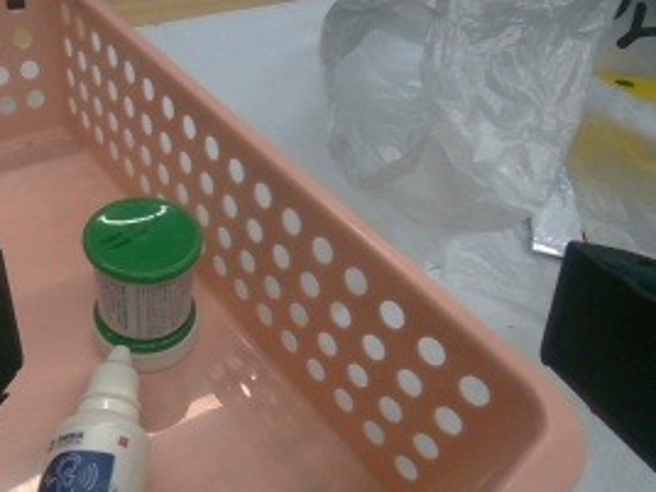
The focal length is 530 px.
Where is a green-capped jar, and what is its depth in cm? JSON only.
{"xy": [143, 285], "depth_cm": 16.8}
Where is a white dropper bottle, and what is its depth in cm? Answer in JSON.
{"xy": [86, 476], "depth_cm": 14.8}
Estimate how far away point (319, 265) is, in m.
0.169
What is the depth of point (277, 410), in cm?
20.3
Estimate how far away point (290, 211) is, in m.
0.171
